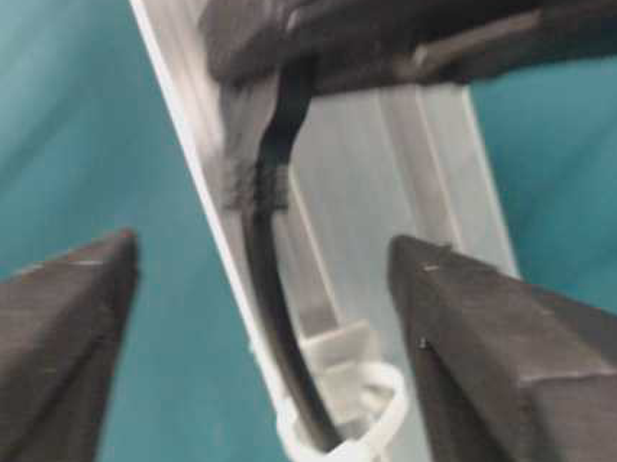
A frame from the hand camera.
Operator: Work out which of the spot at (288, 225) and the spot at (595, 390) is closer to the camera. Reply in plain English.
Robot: Of the two, the spot at (288, 225) and the spot at (595, 390), the one nearest the camera is the spot at (595, 390).
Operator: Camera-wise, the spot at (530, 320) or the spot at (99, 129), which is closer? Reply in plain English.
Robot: Looking at the spot at (530, 320) and the spot at (99, 129), what sits nearer the lens is the spot at (530, 320).
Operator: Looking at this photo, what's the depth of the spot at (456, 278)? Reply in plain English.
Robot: From the lens, the spot at (456, 278) is about 123mm away.
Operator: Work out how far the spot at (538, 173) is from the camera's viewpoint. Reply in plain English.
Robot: The spot at (538, 173) is at a depth of 231mm.
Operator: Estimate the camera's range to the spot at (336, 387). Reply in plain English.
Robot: Seen from the camera, the spot at (336, 387) lies at a depth of 190mm.
